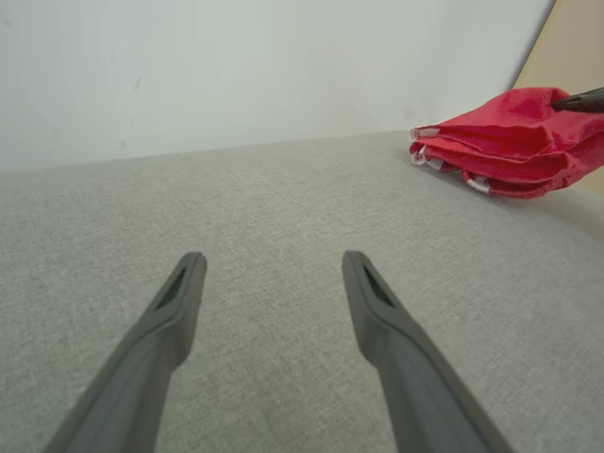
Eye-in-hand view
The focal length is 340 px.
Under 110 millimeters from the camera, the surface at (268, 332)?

no

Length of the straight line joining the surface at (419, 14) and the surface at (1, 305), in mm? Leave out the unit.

931

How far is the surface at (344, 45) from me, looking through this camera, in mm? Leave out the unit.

705

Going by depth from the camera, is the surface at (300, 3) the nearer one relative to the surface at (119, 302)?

no

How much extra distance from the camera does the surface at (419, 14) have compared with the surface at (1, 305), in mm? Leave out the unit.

667

